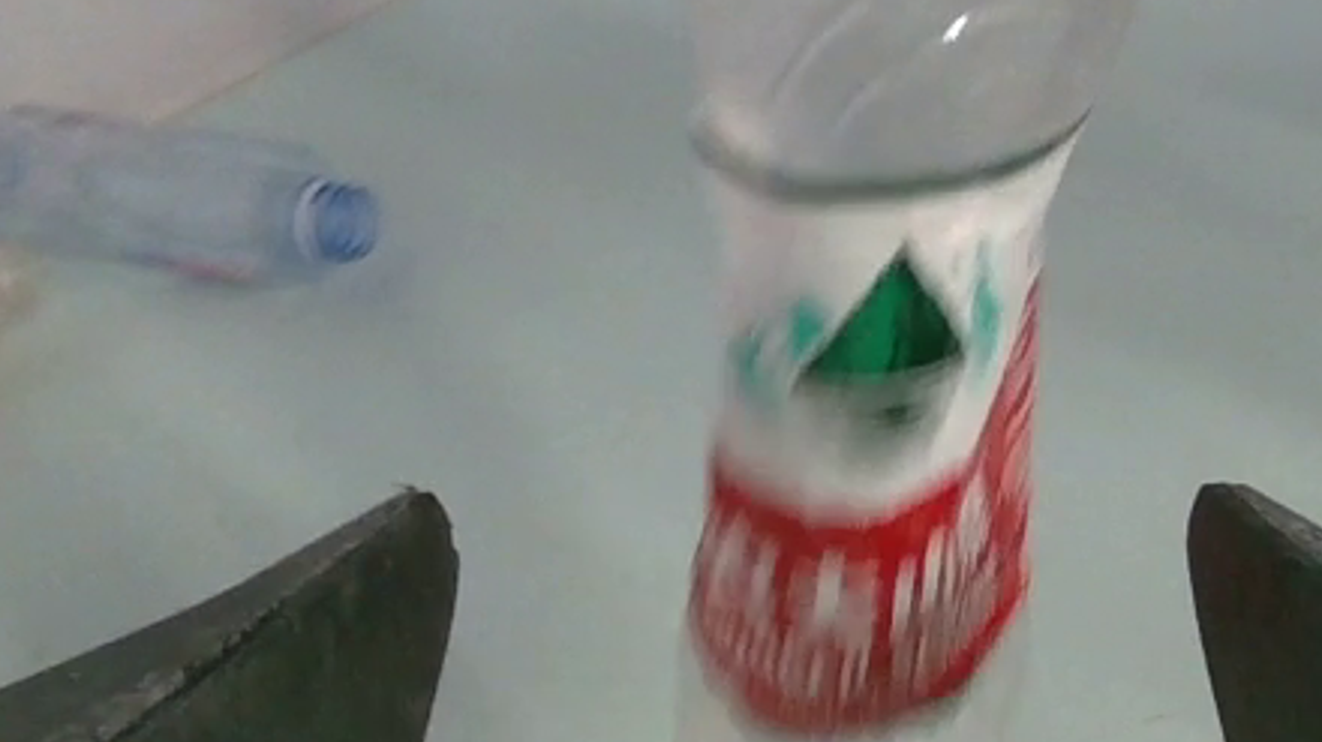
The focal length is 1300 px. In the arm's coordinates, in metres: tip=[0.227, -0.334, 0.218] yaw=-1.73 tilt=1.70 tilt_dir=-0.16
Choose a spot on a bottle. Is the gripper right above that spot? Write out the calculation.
Bottle: pixel (199, 202)
Where the gripper would land: (811, 516)
Offset right in the image: about -0.253 m
Offset up in the image: about 0.306 m
Image right, in the arm's axes = (cos(yaw), sin(yaw)) = (cos(-1.73), sin(-1.73)) = (-0.159, -0.987)
Image up, in the arm's axes = (-sin(yaw), cos(yaw)) = (0.987, -0.159)
Move = offset right * image right + offset up * image up = -0.253 * (-0.159, -0.987) + 0.306 * (0.987, -0.159) = (0.342, 0.201) m
New position = tip + move = (0.227, -0.334) + (0.342, 0.201) = (0.569, -0.133) m
Distance to move = sqrt(0.342^2 + 0.201^2) = 0.397 m
Lined up (within 0.02 m)? 0.397 >= 0.02, so no
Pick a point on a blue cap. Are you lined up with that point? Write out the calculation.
Blue cap: pixel (332, 211)
Where the gripper would land: (811, 516)
Offset right in the image: about -0.200 m
Offset up in the image: about 0.302 m
Image right, in the arm's axes = (cos(yaw), sin(yaw)) = (cos(-1.73), sin(-1.73)) = (-0.159, -0.987)
Image up, in the arm's axes = (-sin(yaw), cos(yaw)) = (0.987, -0.159)
Move = offset right * image right + offset up * image up = -0.200 * (-0.159, -0.987) + 0.302 * (0.987, -0.159) = (0.330, 0.149) m
New position = tip + move = (0.227, -0.334) + (0.330, 0.149) = (0.557, -0.185) m
Distance to move = sqrt(0.330^2 + 0.149^2) = 0.362 m
Lined up (within 0.02 m)? 0.362 >= 0.02, so no
